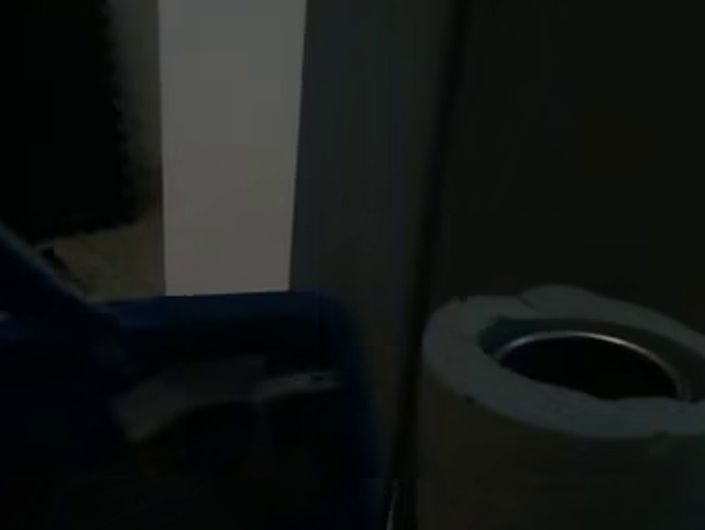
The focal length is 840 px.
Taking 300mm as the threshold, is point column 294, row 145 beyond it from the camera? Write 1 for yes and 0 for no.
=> 1
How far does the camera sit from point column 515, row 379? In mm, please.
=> 61mm
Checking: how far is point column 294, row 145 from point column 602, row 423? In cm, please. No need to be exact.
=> 52cm
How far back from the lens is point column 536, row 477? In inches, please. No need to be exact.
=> 2in
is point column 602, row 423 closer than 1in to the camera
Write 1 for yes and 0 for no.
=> 0
